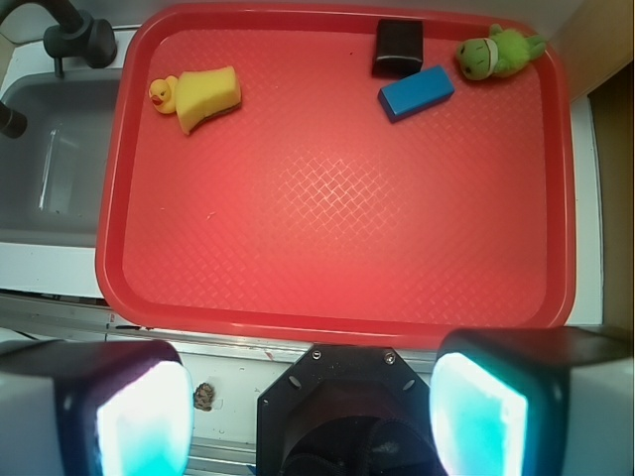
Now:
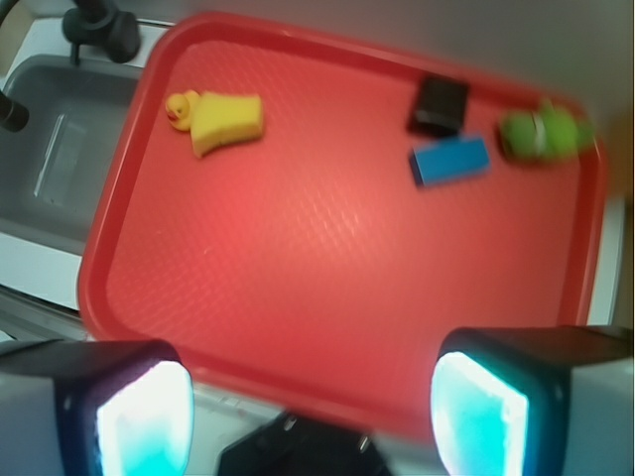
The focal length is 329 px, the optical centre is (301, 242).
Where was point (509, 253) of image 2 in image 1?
[488, 166]
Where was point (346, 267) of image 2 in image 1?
[341, 206]
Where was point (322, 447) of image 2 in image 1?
[350, 373]
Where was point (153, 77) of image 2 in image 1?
[133, 72]
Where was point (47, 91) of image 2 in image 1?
[37, 108]
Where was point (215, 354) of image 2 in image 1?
[235, 309]
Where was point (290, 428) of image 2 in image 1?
[316, 362]
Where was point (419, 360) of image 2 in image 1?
[425, 278]
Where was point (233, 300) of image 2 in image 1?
[243, 256]
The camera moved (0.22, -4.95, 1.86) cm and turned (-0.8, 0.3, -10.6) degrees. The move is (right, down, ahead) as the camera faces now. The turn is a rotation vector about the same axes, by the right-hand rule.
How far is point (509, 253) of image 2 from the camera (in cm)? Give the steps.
Match in image 1: (488, 166)
Lens distortion: too large to triangulate
Estimated depth ≈ 26.7 cm
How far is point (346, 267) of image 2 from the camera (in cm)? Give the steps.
Match in image 1: (341, 206)
Lens distortion: small
Corrected for the turn = (341, 206) rotated by (0.8, -0.3, 10.6) degrees = (346, 209)
Shift in y = 209 - 267 = -58 px
Pixels from centre = 209 - 242 = -33 px
Depth = (focal length · move down - pixels from centre · move ahead) / shift = (329 · (-4.95) - (-33) · 1.86) / (-58) = (-1628.55 - (-61.38)) / (-58) = -1567.17 / (-58) = 27.0 cm
